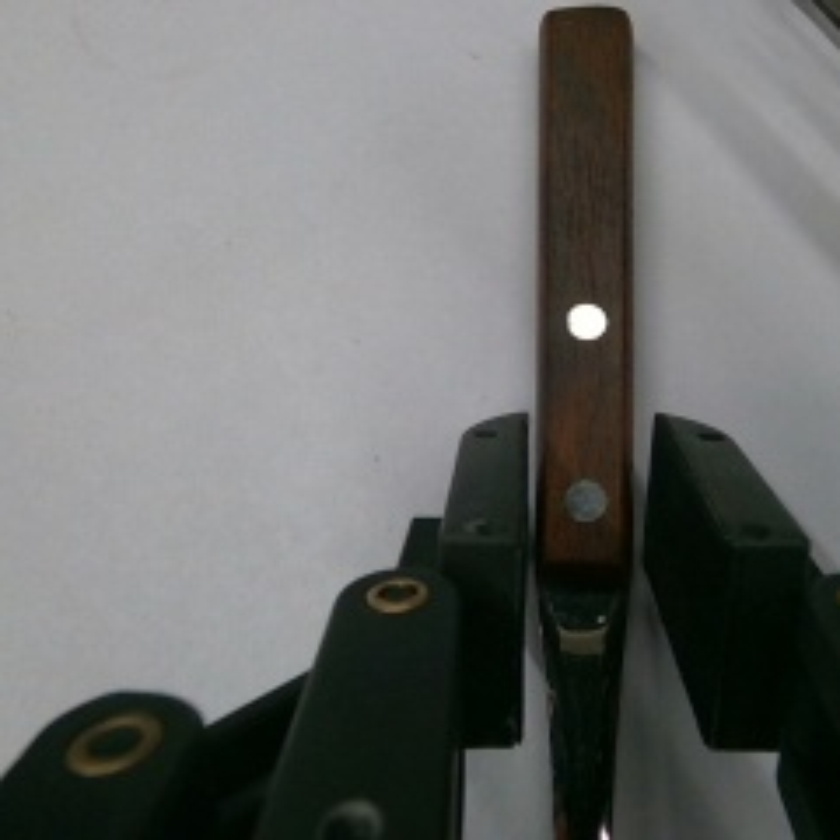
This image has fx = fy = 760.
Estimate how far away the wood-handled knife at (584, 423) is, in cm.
8.9
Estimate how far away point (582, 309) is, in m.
0.093
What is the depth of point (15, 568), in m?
0.111
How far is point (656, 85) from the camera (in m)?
0.136
